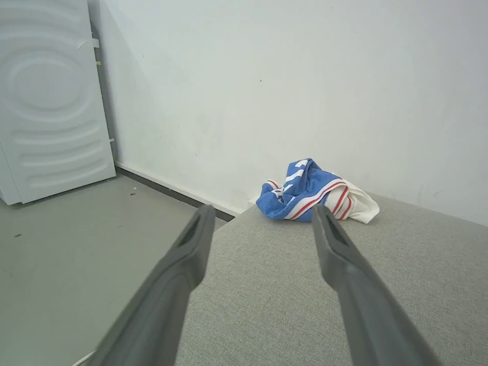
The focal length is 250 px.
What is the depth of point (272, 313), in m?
0.277
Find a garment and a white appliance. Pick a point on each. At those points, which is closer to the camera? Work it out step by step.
Garment: at (312, 187), depth ≈ 44.2 cm
White appliance: at (21, 42), depth ≈ 92.4 cm
Depths: 44.2 < 92.4
Closer to the camera: garment
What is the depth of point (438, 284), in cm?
30.1
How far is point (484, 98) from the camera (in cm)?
52.9
